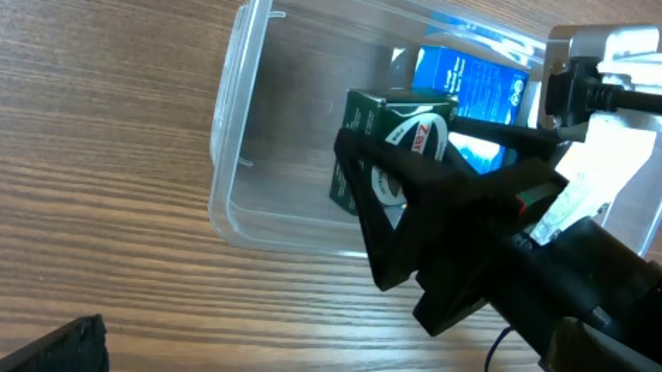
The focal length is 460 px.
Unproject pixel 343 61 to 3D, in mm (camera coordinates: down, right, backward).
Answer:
(-83, 8, -305)

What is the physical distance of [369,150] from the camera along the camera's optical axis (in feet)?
0.69

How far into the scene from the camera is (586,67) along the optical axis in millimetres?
148

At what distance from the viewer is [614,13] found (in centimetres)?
37.6

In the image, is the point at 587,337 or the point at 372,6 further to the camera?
the point at 372,6

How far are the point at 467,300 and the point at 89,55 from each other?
0.763 ft

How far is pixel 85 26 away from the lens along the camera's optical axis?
24.7cm

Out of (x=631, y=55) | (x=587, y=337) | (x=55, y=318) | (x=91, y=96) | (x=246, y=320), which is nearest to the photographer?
(x=587, y=337)

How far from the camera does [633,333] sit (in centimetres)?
15.5

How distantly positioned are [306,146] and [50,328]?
0.20 m

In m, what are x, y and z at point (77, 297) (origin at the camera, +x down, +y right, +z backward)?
(0.071, -0.161, -0.291)

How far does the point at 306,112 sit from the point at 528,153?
148mm

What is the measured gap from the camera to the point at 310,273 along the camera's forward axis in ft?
1.14

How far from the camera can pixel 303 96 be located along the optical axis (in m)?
0.30

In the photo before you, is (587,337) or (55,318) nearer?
(587,337)

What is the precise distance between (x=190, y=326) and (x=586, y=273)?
0.26 meters

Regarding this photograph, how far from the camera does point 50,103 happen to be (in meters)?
0.25

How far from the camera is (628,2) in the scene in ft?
1.24

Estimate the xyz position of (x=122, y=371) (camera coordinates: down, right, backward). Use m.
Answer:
(0.128, -0.144, -0.317)

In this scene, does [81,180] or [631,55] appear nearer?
[631,55]

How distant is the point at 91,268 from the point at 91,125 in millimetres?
91

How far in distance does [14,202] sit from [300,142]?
173 millimetres

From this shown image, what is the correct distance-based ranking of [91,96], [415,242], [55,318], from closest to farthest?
[415,242]
[91,96]
[55,318]
